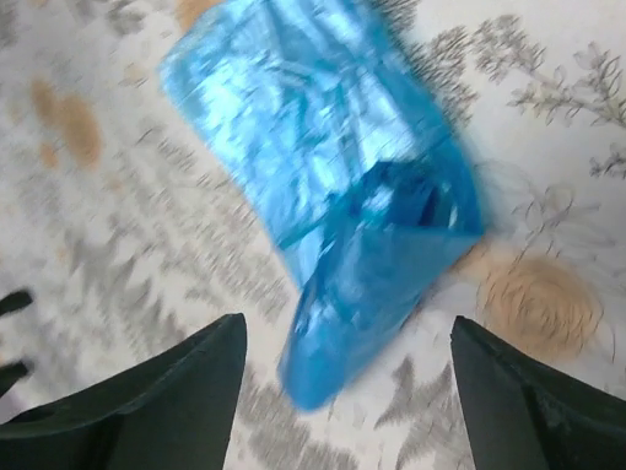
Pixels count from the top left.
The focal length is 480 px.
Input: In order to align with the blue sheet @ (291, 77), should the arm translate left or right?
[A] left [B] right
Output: [A]
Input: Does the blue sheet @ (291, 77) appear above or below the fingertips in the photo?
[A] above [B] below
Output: [A]
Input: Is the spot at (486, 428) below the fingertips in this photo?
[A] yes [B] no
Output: [A]
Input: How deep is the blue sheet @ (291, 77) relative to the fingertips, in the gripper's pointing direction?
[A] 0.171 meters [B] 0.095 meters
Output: [B]
